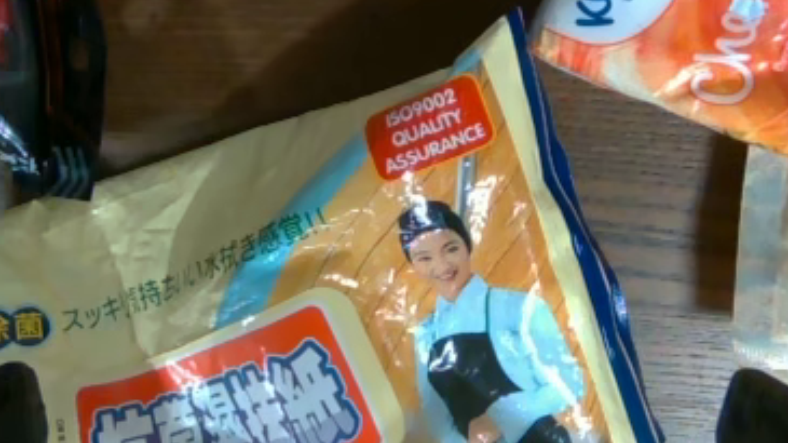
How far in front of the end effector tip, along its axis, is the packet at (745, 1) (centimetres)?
The packet at (745, 1): 7.6 cm.
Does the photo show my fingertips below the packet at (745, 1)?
Yes.
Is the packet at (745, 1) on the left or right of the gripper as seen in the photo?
Right for the packet at (745, 1).
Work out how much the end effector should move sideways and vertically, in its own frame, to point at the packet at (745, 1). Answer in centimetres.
Shift 7.7 cm right and 3.8 cm up.
